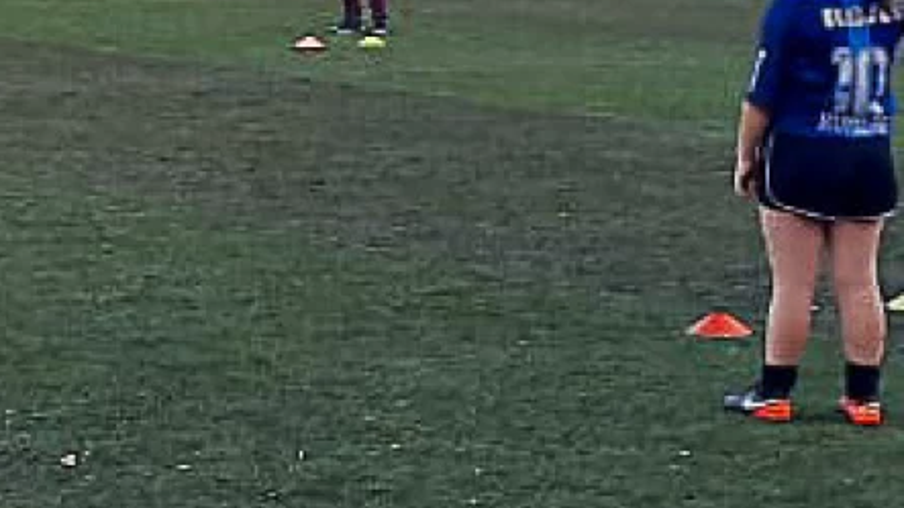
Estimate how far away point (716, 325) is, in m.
9.004
